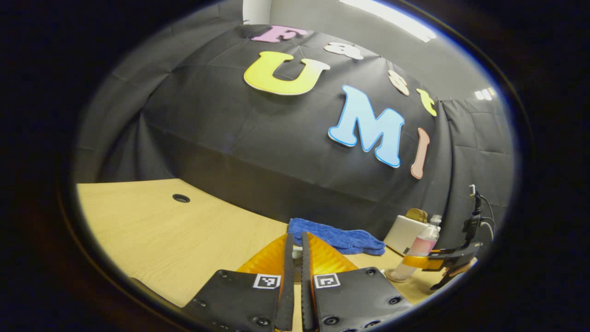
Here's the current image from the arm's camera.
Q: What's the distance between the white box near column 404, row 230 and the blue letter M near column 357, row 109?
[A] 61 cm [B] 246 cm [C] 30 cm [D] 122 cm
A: [A] 61 cm
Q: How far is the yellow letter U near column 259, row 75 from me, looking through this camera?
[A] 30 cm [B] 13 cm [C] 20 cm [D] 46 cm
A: [D] 46 cm
